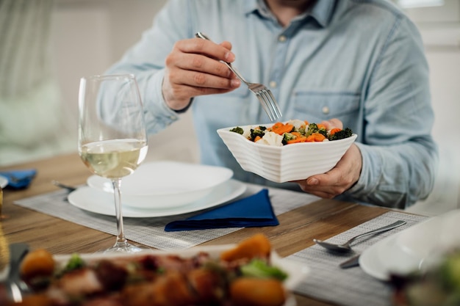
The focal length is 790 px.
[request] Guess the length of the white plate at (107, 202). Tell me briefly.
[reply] It's 26.2cm long.
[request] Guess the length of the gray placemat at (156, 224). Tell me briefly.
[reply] It's 42.7cm long.
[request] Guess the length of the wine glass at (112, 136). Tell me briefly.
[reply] It's 21.8cm long.
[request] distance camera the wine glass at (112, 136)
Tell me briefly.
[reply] It's roughly 97.1cm from the lens.
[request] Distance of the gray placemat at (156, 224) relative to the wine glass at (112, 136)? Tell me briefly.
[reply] About 18.6cm apart.
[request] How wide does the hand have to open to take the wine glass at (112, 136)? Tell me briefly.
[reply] My estimate is 8.4cm.
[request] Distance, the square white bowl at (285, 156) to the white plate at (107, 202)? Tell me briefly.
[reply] That's roughly 31.2cm.
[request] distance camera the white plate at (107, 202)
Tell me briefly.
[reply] I'd estimate 117.6cm.
